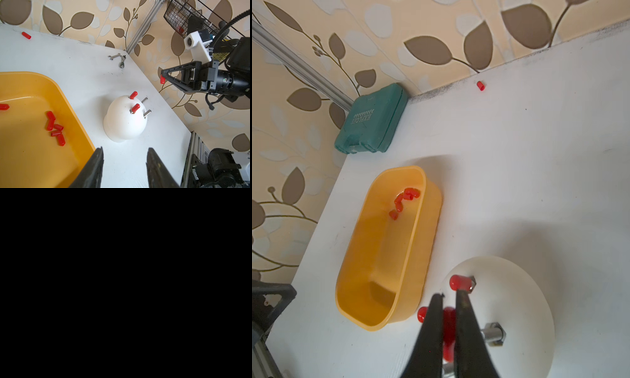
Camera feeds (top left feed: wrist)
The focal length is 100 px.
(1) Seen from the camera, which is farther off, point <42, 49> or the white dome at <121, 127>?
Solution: point <42, 49>
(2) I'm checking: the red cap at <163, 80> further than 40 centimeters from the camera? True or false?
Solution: False
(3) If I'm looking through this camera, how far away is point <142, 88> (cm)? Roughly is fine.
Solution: 61
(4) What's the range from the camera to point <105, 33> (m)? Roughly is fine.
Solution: 0.61
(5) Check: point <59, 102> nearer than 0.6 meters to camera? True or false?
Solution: True
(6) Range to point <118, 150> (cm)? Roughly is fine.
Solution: 30
